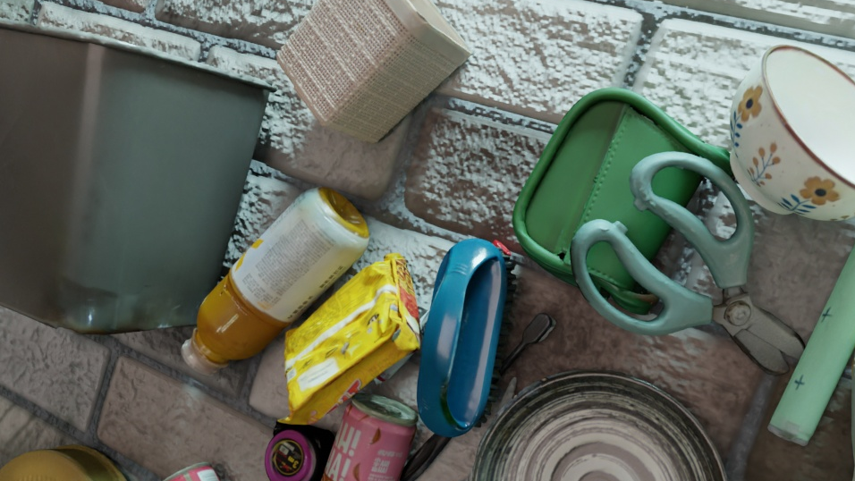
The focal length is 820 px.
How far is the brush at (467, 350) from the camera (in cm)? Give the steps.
Edge pixels: (477, 238), (443, 436)
True span across the line of sight ≈ 14.2 cm
Span in the image = √((477 − 443)² + (436 − 238)²) = 201 px
Depth = focal length × true span / span in the image = 820 × 14.2 / 201 = 57.9 cm
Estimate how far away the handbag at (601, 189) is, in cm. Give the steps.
Edge pixels: (664, 112), (567, 282)
True span across the line of sight ≈ 13.4 cm
Span in the image = √((664 − 567)² + (282 − 112)²) = 196 px
Depth = focal length × true span / span in the image = 820 × 13.4 / 196 = 56.1 cm
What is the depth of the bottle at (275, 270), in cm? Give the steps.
Edge pixels: (352, 203), (190, 366)
True span across the line of sight ≈ 18.8 cm
Span in the image = √((352 − 190)² + (366 − 203)²) = 230 px
Depth = focal length × true span / span in the image = 820 × 18.8 / 230 = 67.0 cm
